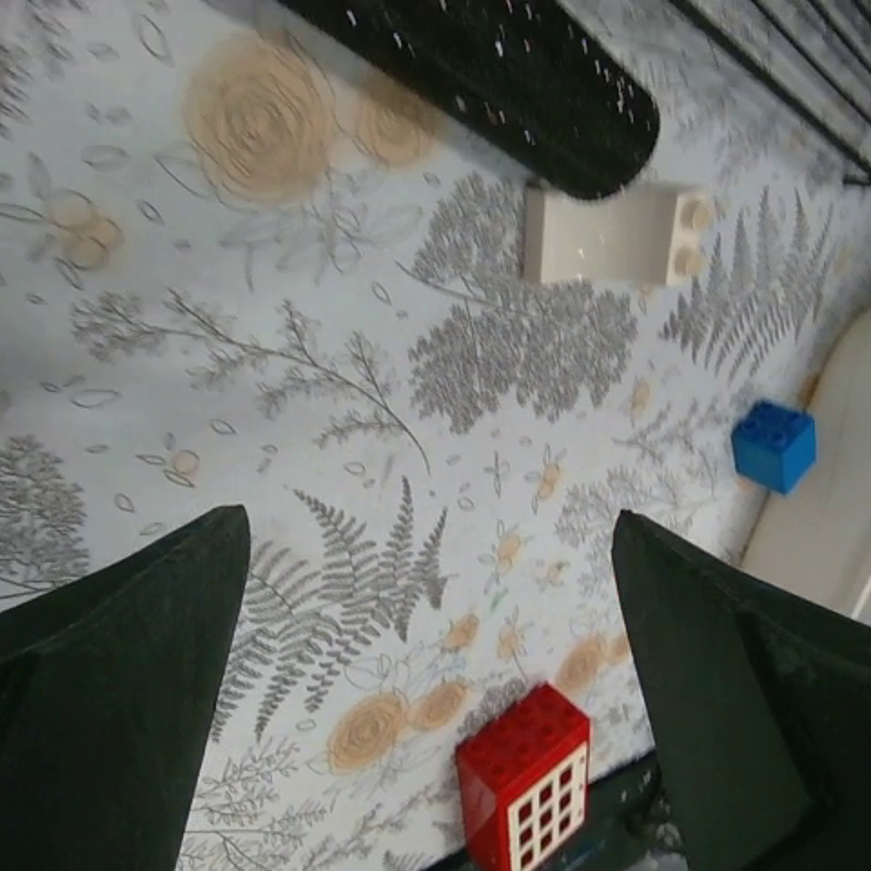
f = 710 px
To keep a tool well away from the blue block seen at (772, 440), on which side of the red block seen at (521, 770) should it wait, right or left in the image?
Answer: left
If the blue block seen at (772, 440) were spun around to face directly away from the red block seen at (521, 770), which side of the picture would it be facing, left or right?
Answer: right
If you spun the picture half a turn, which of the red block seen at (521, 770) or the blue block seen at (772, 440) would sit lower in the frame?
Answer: the blue block
